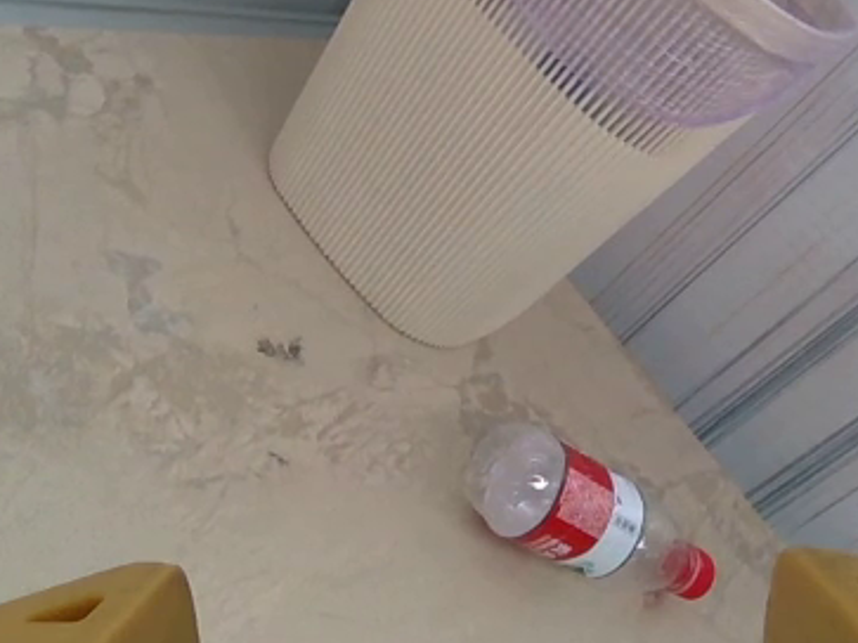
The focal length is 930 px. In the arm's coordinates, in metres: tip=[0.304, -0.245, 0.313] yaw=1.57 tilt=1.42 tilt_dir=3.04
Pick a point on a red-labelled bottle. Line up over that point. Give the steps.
Red-labelled bottle: at (551, 499)
Going straight down, the gripper lands: below the picture
Error right in the picture ≈ 0.208 m
Error up in the picture ≈ 0.259 m
Picture right, in the arm's axes = (cos(yaw), sin(yaw)) = (cos(1.57), sin(1.57)) = (0.001, 1.000)
Picture up, in the arm's axes = (-sin(yaw), cos(yaw)) = (-1.000, 0.001)
Move = error right × picture right + error up × picture up = 0.208 × (0.001, 1.000) + 0.259 × (-1.000, 0.001) = (-0.259, 0.208) m
Goal = tip + move = (0.304, -0.245) + (-0.259, 0.208) = (0.045, -0.037) m
Distance to move = √((-0.259)² + 0.208²) = 0.332 m
Lined up to begin with (within 0.02 m)? 0.332 ≥ 0.02, so no
